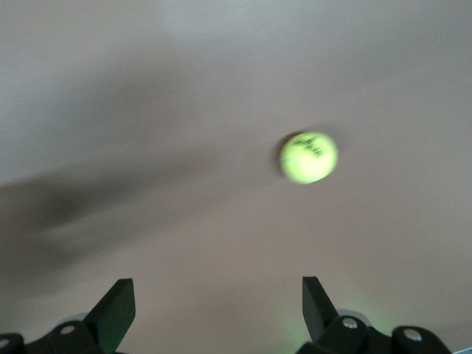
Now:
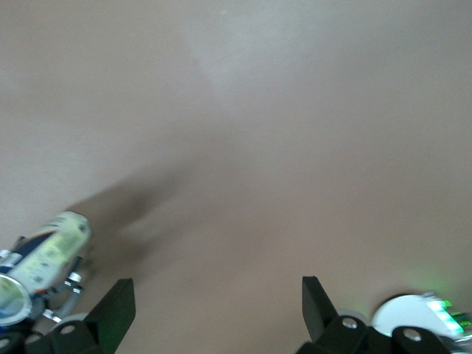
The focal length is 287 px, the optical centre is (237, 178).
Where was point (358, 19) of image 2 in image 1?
[400, 32]
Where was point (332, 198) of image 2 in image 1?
[306, 235]
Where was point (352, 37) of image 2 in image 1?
[385, 55]
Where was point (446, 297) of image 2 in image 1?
hidden
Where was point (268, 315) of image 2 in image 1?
[206, 339]
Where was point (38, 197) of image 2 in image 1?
out of view
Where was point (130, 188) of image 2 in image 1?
[53, 186]
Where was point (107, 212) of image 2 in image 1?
[17, 209]
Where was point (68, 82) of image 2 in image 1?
out of view
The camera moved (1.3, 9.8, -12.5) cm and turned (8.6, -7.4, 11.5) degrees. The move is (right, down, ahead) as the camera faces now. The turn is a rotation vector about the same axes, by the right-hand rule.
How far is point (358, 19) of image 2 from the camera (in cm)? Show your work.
In image 1: (400, 32)
Lens distortion: small
With the camera's turn undone = (400, 32) rotated by (-8.6, 7.4, -11.5) degrees = (409, 41)
Parallax in x = 409 − 358 = 51 px
Pixels from centre = 409 − 237 = 172 px
Depth = (focal length × move right − pixels from centre × move ahead) / parallax = (287 × 1.3 − 172 × (-12.5)) / 51 = (373.1 − (-2150)) / 51 = 2523.1 / 51 = 49.5 cm
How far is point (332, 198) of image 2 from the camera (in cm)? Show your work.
In image 1: (306, 235)
Lens distortion: small
With the camera's turn undone = (306, 235) rotated by (-8.6, 7.4, -11.5) degrees = (366, 264)
Parallax in y = 264 − 198 = 66 px
Pixels from centre = 264 − 178 = 86 px
Depth = (focal length × move down − pixels from centre × move ahead) / parallax = (287 × 9.8 − 86 × (-12.5)) / 66 = (2812.6 − (-1075)) / 66 = 3887.6 / 66 = 58.9 cm
